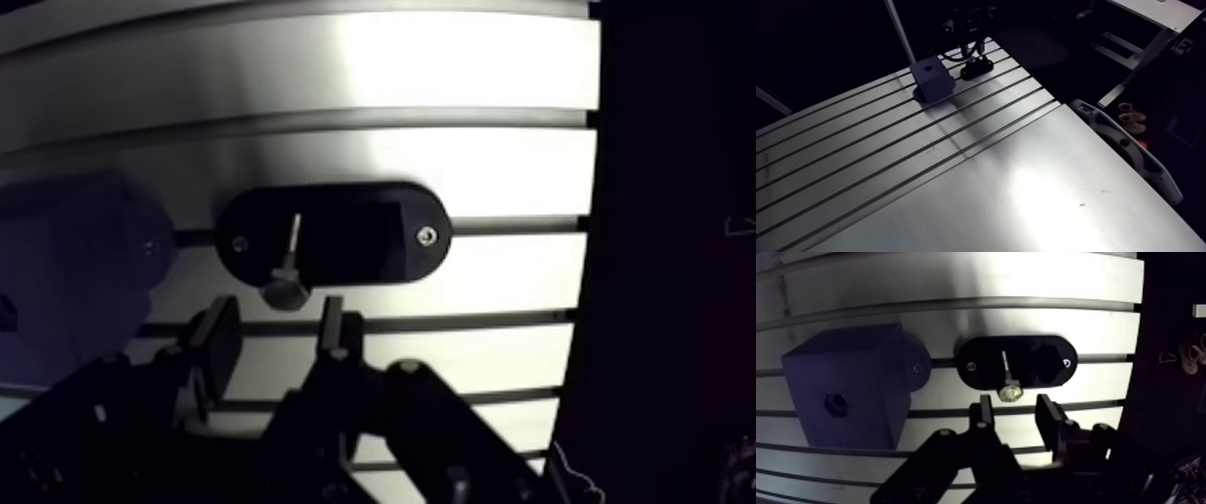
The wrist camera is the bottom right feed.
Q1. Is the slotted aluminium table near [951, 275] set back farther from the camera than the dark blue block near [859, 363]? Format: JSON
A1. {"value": true}

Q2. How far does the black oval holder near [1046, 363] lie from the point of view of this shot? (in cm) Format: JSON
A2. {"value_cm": 19.9}

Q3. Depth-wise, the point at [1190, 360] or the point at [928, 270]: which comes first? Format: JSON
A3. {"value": "point at [928, 270]"}

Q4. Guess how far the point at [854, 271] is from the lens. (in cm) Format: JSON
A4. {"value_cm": 19.1}

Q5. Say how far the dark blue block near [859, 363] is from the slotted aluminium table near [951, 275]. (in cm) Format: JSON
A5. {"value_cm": 9.9}

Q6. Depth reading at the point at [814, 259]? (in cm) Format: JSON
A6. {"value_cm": 18.7}

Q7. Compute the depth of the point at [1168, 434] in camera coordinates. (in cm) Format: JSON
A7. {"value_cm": 156.4}

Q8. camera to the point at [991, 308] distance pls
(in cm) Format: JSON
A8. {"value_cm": 21.3}

